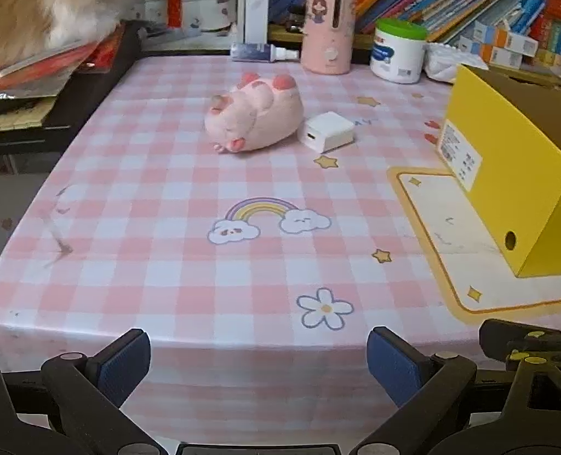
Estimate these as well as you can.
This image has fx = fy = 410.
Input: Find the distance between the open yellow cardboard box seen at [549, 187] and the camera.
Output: 10.8 inches
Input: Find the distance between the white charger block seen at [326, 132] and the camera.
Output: 17.0 inches
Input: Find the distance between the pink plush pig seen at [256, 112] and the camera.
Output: 15.8 inches
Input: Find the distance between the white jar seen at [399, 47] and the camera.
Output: 24.1 inches
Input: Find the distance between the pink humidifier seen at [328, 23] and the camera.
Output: 23.3 inches
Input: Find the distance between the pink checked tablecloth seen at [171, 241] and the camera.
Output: 12.7 inches
